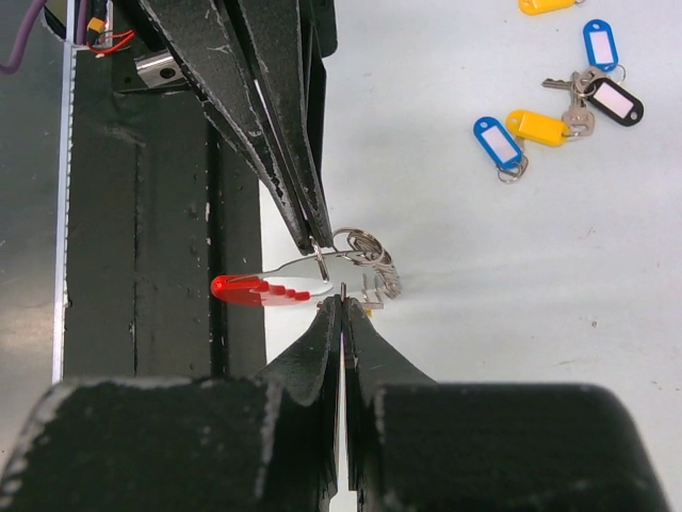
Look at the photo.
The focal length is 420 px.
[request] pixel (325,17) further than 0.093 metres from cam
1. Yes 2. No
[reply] 1.
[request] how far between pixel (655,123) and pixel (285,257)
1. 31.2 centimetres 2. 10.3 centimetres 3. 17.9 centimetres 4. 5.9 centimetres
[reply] 1.
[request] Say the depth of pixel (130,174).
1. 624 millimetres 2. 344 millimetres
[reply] 2.
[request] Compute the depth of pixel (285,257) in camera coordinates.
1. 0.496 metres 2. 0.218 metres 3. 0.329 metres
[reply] 3.
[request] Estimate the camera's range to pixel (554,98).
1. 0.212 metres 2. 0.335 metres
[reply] 2.
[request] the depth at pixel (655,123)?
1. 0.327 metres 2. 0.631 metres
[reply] 1.
